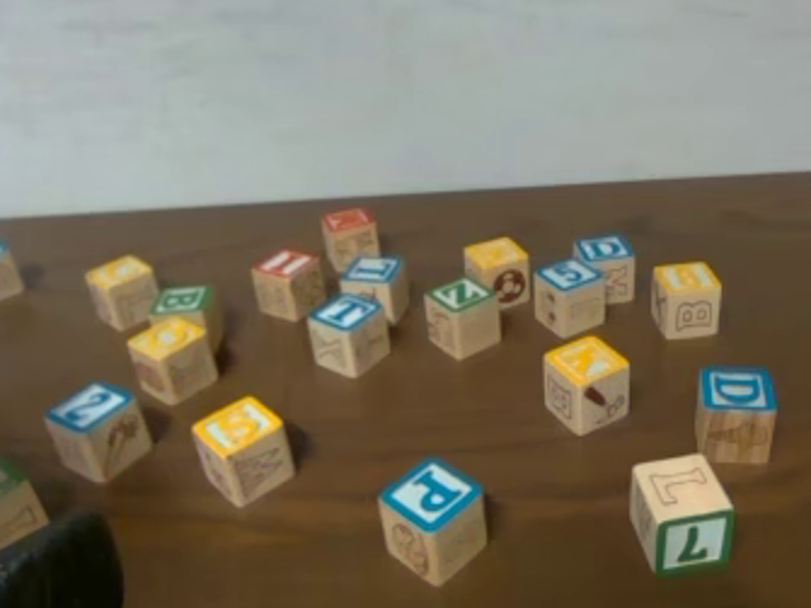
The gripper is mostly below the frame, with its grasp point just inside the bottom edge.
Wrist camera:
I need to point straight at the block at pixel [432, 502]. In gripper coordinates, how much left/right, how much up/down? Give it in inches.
1.2 to the left; 4.8 down
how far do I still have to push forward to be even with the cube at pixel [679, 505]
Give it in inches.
6.3
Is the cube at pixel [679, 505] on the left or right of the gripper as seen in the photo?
right
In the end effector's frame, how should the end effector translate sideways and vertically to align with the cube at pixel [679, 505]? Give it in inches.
2.4 to the right; 4.7 down
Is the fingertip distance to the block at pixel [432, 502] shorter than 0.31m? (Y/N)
Y.
